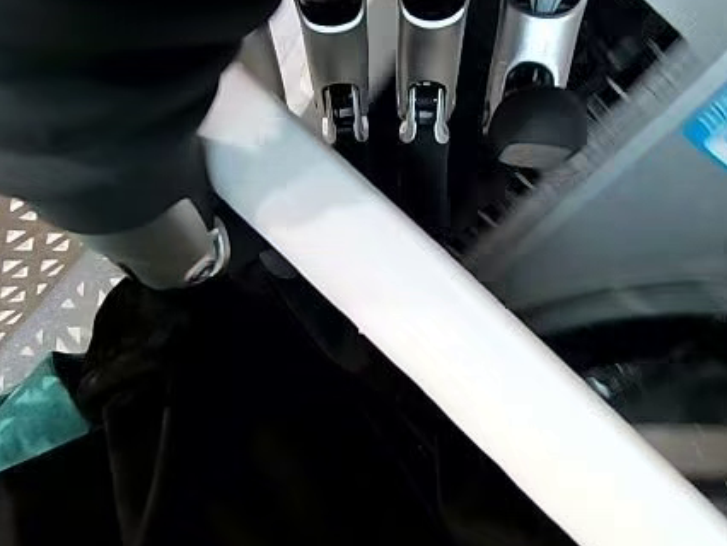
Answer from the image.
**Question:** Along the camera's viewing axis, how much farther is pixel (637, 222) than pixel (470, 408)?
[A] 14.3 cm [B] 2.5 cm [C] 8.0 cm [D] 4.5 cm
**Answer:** [A] 14.3 cm

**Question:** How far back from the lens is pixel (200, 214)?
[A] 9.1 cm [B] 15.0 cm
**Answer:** [A] 9.1 cm

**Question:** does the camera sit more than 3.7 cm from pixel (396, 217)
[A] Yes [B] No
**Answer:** [A] Yes

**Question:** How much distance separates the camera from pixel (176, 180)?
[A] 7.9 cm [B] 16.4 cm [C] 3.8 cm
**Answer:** [A] 7.9 cm

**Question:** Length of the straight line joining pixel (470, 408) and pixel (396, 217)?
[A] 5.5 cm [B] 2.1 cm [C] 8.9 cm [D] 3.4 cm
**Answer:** [D] 3.4 cm

